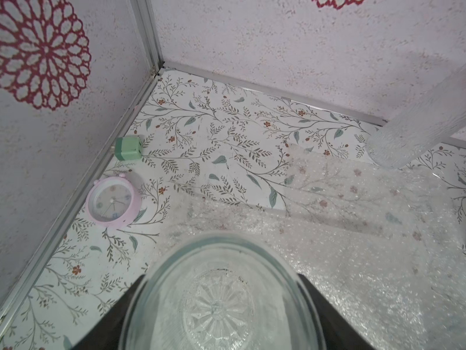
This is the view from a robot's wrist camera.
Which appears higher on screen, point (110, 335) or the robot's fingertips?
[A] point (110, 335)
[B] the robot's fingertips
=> [B] the robot's fingertips
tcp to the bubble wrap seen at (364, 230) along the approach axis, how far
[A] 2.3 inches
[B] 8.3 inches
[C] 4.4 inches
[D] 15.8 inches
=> [B] 8.3 inches
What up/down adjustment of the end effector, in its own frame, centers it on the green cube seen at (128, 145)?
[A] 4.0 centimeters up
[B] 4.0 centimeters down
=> [B] 4.0 centimeters down
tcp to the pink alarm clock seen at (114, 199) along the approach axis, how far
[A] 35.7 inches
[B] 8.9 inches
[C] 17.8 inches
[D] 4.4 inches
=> [B] 8.9 inches
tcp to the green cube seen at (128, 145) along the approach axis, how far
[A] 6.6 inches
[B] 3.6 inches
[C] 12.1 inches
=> [C] 12.1 inches
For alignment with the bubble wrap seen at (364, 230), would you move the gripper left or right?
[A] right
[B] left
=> [A] right
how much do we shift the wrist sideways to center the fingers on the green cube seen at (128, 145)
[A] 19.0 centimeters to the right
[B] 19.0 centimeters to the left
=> [B] 19.0 centimeters to the left
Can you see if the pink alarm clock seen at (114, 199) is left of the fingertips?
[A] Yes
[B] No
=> [A] Yes
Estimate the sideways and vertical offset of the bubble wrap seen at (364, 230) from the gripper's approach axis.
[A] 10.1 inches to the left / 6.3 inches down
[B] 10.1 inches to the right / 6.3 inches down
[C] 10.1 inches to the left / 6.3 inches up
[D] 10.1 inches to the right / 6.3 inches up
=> [B] 10.1 inches to the right / 6.3 inches down
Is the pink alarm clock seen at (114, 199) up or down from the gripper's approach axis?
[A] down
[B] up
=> [A] down
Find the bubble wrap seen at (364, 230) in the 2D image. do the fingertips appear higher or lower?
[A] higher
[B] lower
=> [B] lower
